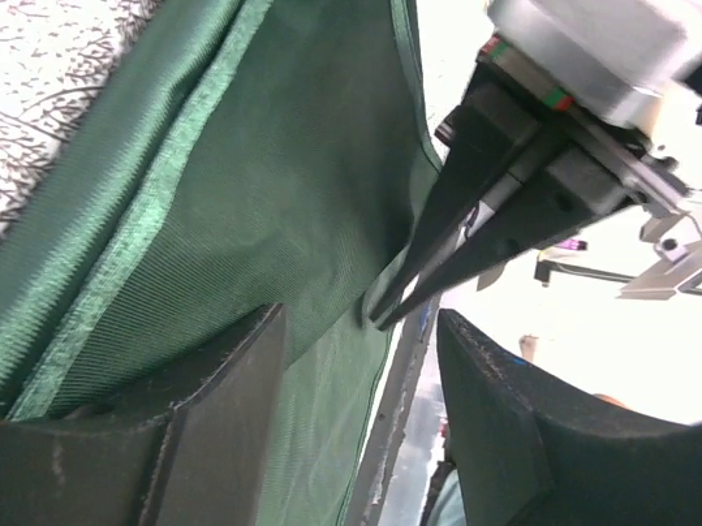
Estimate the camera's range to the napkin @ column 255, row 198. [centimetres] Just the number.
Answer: 13.0
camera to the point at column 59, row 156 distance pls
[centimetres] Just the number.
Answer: 7.8
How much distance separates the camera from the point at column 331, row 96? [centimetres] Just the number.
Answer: 15.9
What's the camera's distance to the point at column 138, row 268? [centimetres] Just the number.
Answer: 9.5
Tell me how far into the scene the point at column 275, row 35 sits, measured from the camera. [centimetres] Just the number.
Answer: 12.2
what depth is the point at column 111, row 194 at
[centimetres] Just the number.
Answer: 8.2
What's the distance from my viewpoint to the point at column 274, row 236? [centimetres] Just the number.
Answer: 14.1
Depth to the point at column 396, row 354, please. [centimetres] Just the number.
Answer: 36.0
